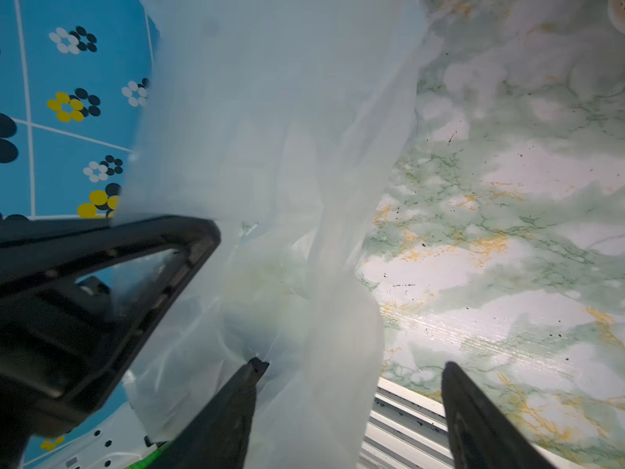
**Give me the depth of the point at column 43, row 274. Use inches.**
3.8 in

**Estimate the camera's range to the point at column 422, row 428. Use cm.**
29.5 cm

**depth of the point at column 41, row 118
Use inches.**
18.9 in

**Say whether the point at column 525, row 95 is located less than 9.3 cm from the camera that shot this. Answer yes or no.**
No

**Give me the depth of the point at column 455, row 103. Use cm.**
25.2 cm

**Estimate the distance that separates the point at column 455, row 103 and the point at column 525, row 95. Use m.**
0.060 m

